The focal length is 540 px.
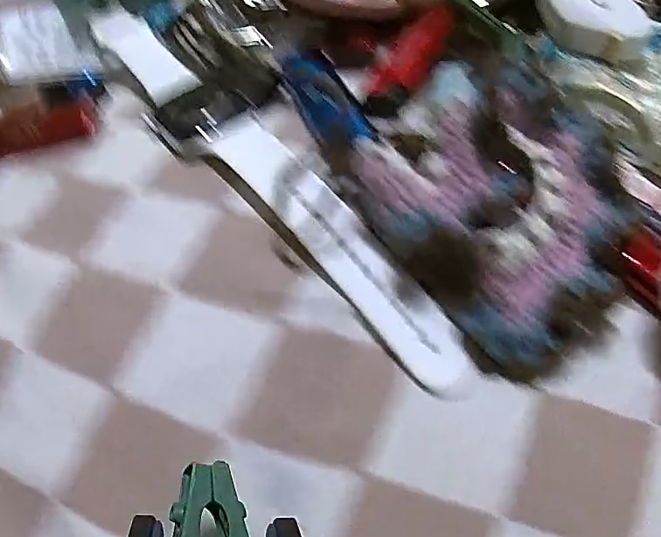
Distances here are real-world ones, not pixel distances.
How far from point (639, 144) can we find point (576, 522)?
0.14 m

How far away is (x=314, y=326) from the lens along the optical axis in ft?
0.52

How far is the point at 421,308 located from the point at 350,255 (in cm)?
2.8

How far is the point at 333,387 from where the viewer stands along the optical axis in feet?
0.48

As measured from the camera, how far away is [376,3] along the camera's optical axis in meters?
0.23

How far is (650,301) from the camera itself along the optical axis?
153mm

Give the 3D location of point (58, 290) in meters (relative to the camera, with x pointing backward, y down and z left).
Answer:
(-0.172, 0.005, 0.094)

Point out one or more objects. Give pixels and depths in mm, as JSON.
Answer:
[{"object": "white watch", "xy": [351, 267], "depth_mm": 165}]

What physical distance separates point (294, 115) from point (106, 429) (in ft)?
0.47

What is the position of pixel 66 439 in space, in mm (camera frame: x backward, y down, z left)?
(-138, 48, 77)

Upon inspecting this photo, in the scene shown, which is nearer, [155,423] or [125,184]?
[155,423]

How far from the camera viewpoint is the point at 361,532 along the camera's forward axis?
12.2 centimetres

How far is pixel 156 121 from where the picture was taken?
8.62 inches

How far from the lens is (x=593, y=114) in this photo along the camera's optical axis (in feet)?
0.62

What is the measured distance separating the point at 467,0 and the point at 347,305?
0.537 feet

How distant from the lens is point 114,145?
221 mm

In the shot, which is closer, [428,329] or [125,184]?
[428,329]
